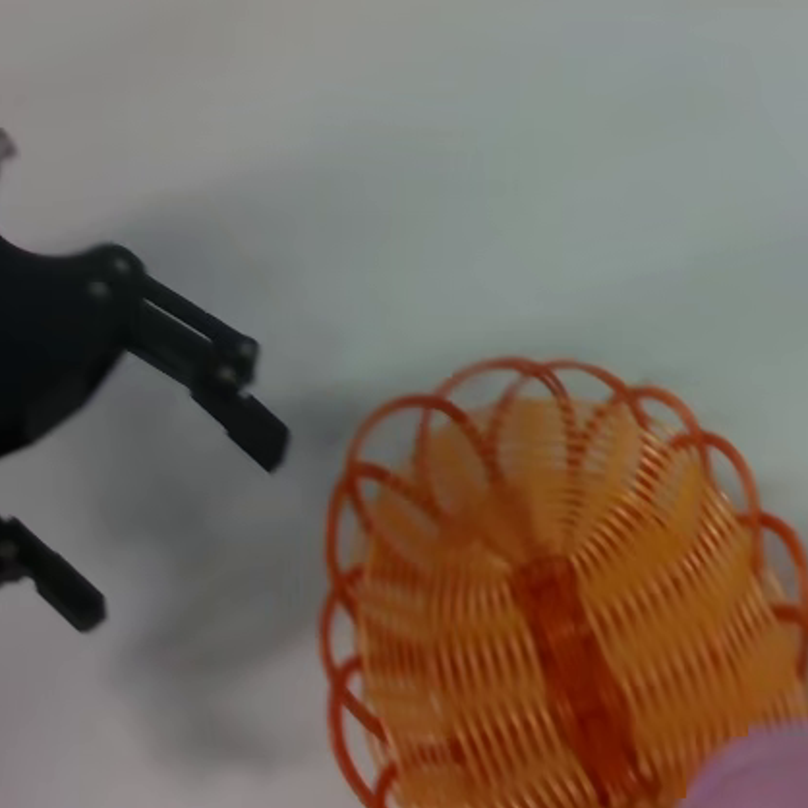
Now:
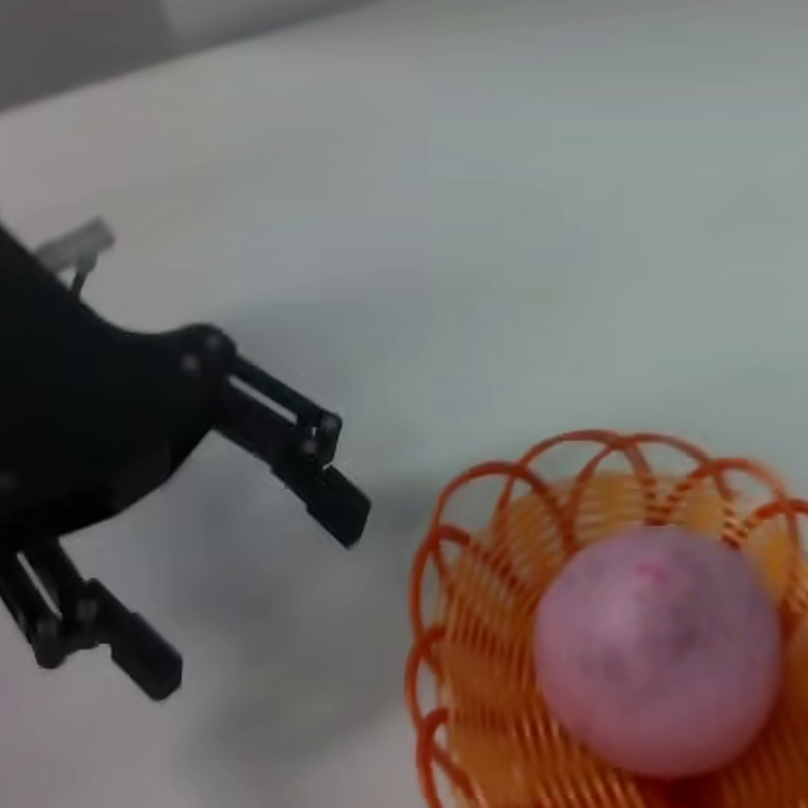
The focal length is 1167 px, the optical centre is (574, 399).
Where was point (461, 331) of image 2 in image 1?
[386, 228]
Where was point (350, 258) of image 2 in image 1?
[272, 142]
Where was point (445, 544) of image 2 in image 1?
[363, 481]
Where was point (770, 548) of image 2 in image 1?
[683, 478]
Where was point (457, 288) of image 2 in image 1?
[382, 179]
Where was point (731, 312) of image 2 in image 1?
[663, 209]
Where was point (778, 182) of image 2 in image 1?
[717, 59]
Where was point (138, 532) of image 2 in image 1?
[61, 448]
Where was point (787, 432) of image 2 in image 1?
[713, 343]
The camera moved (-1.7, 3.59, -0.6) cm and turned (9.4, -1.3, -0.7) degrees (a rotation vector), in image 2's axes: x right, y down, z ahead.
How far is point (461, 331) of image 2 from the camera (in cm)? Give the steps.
Match in image 1: (386, 228)
Lens distortion: small
Corrected for the turn = (386, 228) rotated by (-9.4, 1.3, 0.7) degrees = (416, 419)
Disparity in y = 419 - 331 = 88 px
Pixels from centre = 419 - 399 = 20 px
Depth = (focal length · move down - pixels from centre · move ahead) / disparity = (1167 · 3.59 - 20 · (-0.6)) / 88 = (4189.53 - (-12)) / 88 = 4201.53 / 88 = 47.7 cm
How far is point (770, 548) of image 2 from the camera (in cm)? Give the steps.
Match in image 1: (683, 478)
Lens distortion: small
Corrected for the turn = (683, 478) rotated by (-9.4, 1.3, 0.7) degrees = (711, 676)
Disparity in y = 676 - 548 = 128 px
Pixels from centre = 676 - 399 = 277 px
Depth = (focal length · move down - pixels from centre · move ahead) / disparity = (1167 · 3.59 - 277 · (-0.6)) / 128 = (4189.53 - (-166.2)) / 128 = 4355.73 / 128 = 34.0 cm
